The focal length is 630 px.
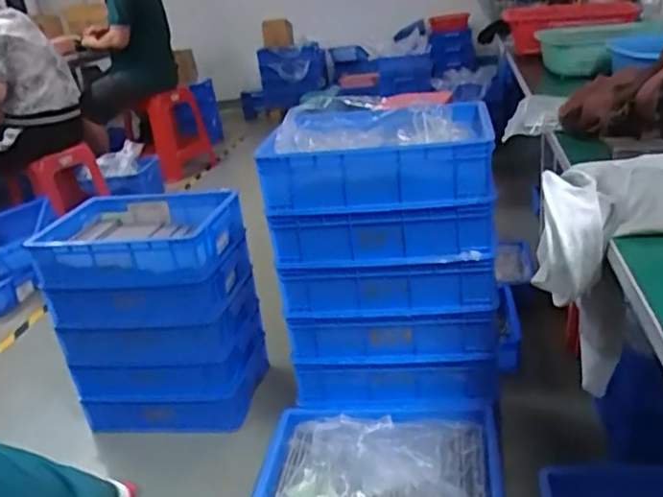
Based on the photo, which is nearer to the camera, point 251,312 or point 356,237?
point 356,237

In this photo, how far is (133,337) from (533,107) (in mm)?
972

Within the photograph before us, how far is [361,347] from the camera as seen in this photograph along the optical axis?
47.09 inches

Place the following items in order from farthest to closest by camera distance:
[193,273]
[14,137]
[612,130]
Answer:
[14,137] > [193,273] > [612,130]

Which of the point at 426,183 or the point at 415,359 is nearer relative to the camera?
the point at 426,183

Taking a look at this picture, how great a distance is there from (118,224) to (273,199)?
681mm

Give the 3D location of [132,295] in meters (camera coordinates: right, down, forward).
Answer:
(-0.428, 0.103, 1.402)

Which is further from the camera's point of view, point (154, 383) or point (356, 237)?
point (154, 383)

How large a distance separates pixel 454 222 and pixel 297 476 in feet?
1.71

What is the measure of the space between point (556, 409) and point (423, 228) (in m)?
0.56

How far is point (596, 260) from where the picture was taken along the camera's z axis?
0.56 metres

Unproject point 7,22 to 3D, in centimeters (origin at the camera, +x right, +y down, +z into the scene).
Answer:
(-112.7, -78.8, 228.9)

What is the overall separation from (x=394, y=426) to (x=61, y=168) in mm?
1883

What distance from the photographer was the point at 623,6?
1254mm

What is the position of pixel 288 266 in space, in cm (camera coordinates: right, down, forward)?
(-7.7, 3.2, 114.8)

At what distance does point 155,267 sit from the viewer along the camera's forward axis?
4.473ft

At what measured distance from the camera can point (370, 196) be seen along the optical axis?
3.492 feet

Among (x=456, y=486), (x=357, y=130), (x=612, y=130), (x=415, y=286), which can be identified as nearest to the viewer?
(x=612, y=130)

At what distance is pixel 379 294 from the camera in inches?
44.88

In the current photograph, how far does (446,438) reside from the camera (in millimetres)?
1109

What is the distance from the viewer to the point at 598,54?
1118 millimetres

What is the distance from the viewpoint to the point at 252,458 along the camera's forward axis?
1.68 metres

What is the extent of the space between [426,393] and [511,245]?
88.1cm
